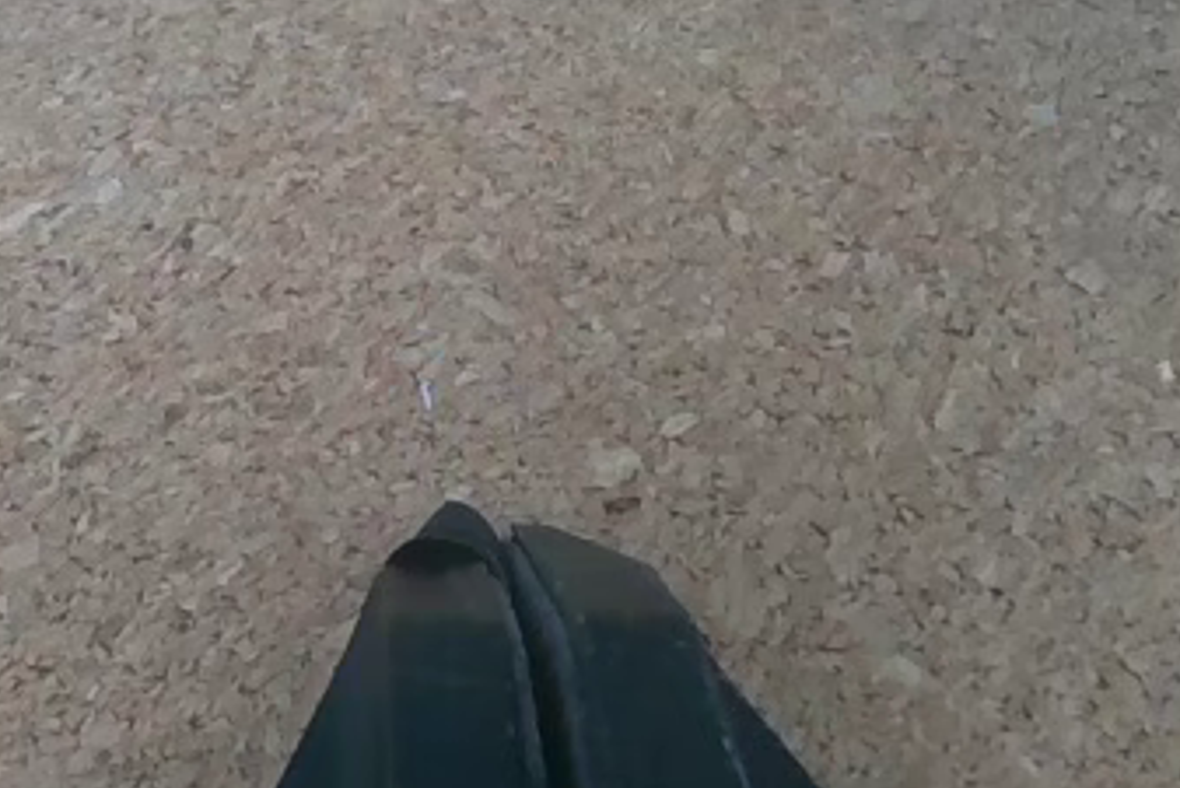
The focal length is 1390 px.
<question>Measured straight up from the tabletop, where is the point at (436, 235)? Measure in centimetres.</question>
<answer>0.0 cm</answer>
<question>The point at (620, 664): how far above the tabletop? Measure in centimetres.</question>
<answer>2.3 cm</answer>
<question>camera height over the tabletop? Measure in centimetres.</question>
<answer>9.4 cm</answer>
